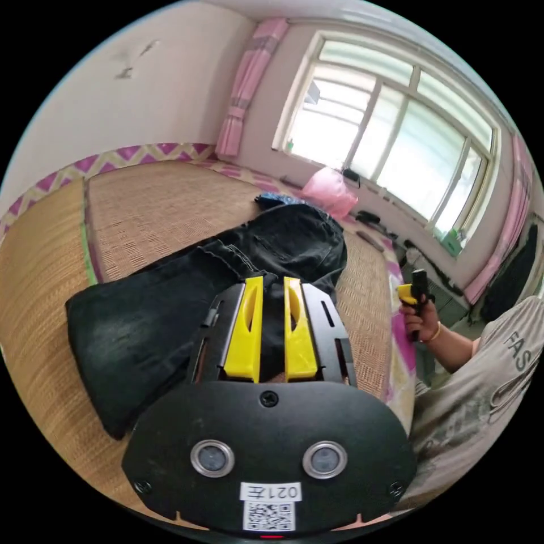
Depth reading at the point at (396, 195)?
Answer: 1.52 m.
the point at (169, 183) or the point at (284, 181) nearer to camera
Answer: The point at (169, 183).
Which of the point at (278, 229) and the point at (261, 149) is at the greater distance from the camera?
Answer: The point at (261, 149).
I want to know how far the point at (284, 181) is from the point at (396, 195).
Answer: 1.50 m.
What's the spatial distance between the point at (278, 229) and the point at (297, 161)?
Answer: 1.69 m.
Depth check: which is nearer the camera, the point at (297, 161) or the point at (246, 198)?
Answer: The point at (246, 198).
